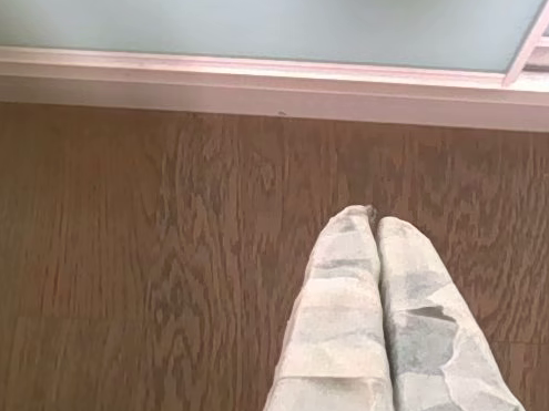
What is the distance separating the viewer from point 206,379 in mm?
661

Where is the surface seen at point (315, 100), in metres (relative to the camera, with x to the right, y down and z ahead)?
(0.042, -0.102, 0.710)

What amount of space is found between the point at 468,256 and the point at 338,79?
0.210m

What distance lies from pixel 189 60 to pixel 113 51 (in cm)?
7.1

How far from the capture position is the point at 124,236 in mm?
708

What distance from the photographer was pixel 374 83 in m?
0.683

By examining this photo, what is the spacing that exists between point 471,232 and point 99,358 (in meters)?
0.378

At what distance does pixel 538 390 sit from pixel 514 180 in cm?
20.7

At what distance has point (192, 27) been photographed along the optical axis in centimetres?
63.5

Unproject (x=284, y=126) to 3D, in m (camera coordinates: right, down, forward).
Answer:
(0.012, -0.078, 0.735)

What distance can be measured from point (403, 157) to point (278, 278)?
17.4cm

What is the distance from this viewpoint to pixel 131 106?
2.449 ft

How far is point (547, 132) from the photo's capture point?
0.716 meters

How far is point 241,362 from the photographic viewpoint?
66.5 cm

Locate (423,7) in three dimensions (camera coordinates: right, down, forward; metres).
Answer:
(0.118, -0.155, 0.574)

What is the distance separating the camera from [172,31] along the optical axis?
2.107ft

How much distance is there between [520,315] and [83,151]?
1.511 feet

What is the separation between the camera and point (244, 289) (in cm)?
68.6
